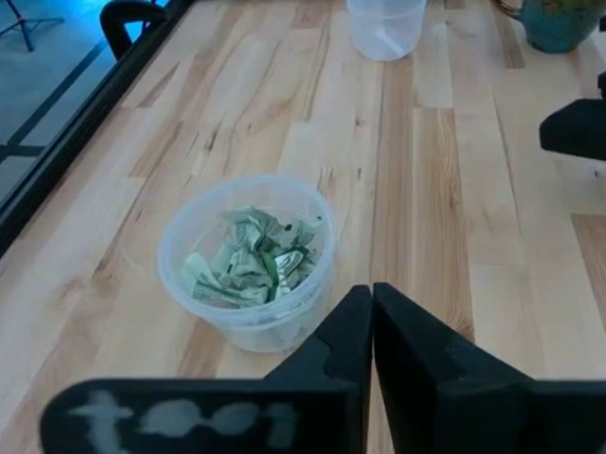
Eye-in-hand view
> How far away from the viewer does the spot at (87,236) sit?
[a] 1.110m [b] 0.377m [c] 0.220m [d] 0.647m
[b] 0.377m
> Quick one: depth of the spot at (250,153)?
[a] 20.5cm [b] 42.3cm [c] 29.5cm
[b] 42.3cm
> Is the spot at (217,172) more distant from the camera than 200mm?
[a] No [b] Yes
[b] Yes
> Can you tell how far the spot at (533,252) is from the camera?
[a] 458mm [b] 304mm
[b] 304mm
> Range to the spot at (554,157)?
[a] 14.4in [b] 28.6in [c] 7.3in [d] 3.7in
[a] 14.4in
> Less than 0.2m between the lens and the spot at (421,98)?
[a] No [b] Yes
[a] No
